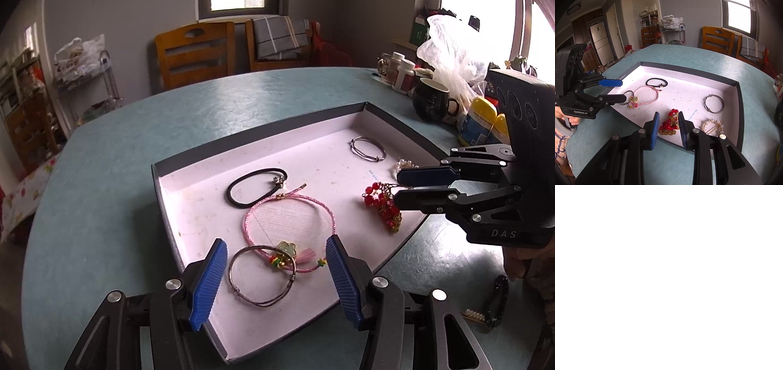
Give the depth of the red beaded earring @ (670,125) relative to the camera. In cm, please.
13.4 cm

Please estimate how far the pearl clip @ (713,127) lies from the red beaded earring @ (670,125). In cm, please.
7.8 cm

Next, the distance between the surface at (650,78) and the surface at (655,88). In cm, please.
5.6 cm

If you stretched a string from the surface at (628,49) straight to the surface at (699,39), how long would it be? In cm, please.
171.9 cm

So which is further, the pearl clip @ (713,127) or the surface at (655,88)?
The surface at (655,88)

